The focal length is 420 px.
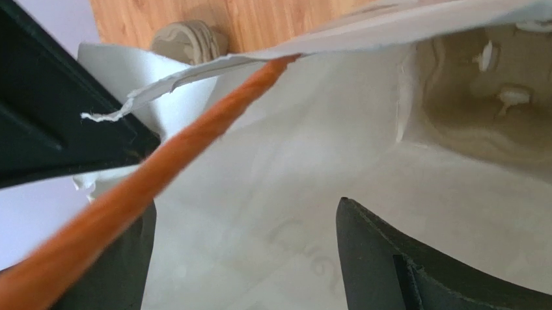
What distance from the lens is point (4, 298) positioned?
0.059 meters

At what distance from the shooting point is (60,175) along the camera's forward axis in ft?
0.456

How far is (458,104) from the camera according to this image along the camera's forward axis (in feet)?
1.080

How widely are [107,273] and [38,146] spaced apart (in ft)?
0.195

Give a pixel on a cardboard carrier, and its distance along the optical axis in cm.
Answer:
[530,98], 30.3 cm

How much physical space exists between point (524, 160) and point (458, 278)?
0.261 meters

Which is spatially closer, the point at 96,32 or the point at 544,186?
the point at 544,186

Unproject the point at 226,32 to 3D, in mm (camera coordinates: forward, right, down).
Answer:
(525, -62, -153)

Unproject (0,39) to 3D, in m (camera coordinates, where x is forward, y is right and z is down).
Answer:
(0.113, -0.077, -0.032)

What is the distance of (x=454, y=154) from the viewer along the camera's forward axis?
0.330 metres

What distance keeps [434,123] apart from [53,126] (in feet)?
0.928

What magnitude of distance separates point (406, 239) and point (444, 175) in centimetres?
22.8

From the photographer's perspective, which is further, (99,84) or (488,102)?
(488,102)

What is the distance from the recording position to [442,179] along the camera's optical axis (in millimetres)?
314

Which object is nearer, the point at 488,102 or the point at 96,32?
the point at 488,102

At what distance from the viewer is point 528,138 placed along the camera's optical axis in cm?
30.3

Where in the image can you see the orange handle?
(148, 180)

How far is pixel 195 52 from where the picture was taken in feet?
1.540

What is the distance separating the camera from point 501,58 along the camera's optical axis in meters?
0.308
